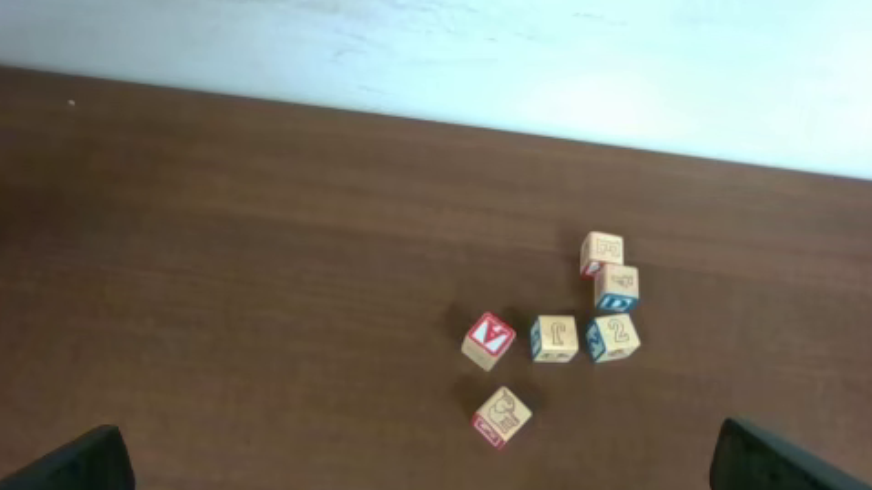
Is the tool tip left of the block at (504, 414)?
yes
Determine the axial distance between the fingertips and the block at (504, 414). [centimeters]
27.0
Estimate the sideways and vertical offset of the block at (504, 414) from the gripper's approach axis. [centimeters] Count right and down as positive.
[5.8, 23.5]
